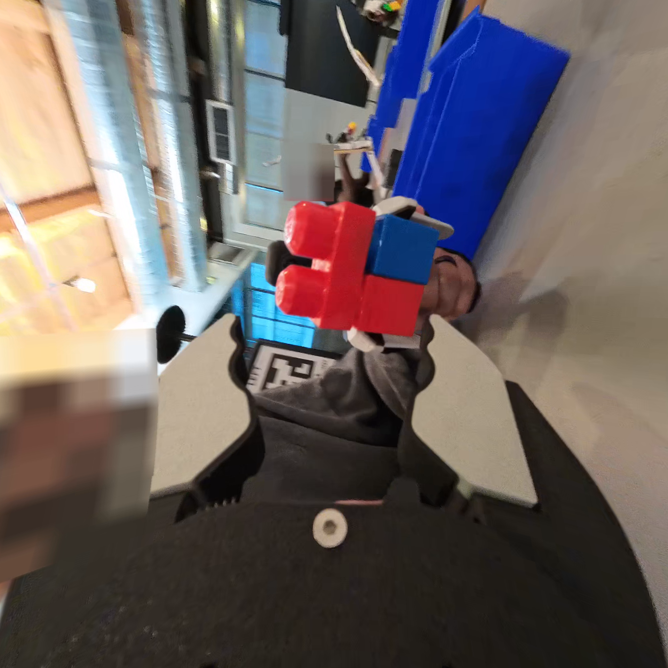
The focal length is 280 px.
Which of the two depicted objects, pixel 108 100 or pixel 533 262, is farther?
pixel 108 100

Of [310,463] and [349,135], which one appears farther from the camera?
[349,135]

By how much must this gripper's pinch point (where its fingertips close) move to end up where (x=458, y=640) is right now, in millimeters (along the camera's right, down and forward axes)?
(17, 51, -105)

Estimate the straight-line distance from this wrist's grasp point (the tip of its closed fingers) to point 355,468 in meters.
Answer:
0.36

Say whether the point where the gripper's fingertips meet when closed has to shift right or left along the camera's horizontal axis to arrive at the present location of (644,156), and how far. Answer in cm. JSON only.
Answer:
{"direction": "right", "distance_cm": 19.9}

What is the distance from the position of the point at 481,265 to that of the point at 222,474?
376mm

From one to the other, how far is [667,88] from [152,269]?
3548 millimetres

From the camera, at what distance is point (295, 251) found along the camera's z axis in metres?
0.14

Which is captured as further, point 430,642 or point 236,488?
point 236,488

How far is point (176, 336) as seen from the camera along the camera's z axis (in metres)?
1.72

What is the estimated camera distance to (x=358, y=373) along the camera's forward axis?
1.682 ft

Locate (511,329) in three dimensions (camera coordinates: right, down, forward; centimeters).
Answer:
(17.2, -0.4, 27.1)

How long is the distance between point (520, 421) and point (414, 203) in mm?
123

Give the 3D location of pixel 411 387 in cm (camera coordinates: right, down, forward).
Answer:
(11.8, 8.1, 42.4)

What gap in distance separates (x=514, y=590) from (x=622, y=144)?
11.37 inches

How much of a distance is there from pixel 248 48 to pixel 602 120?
18.014 feet

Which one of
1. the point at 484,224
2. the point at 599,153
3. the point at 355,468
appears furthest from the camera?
the point at 355,468

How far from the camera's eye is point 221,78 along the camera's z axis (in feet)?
11.61

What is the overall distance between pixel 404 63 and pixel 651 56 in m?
0.75

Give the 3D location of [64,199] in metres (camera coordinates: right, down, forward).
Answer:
(-2.450, -1.223, 2.548)

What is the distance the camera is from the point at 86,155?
2.70 m

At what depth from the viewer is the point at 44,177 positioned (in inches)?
93.87

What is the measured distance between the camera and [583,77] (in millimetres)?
246

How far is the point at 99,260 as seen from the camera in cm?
309.7

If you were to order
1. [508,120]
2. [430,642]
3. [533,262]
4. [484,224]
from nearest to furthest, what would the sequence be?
[430,642] → [533,262] → [508,120] → [484,224]

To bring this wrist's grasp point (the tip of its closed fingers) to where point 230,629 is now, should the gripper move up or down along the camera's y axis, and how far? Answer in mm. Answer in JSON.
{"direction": "down", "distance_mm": 50}

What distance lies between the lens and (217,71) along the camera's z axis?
3517 mm
